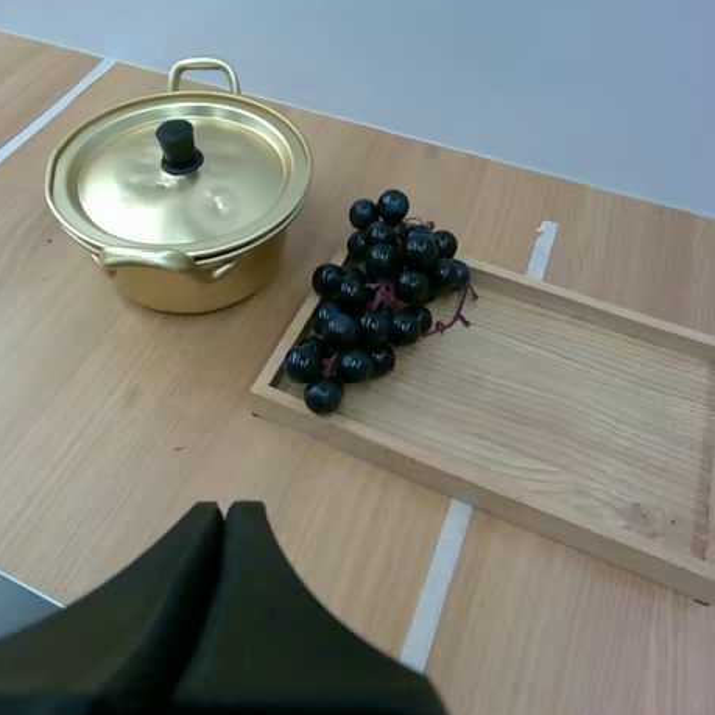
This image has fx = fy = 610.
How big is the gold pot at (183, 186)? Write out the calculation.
Real size ≈ 16.7 cm
Edge pixels: (116, 106), (269, 281)
Size in the image = √((269 - 116)² + (281 - 106)²) = 232 px
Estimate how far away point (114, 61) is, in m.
0.602
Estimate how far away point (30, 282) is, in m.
0.429
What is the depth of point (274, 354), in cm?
36.2
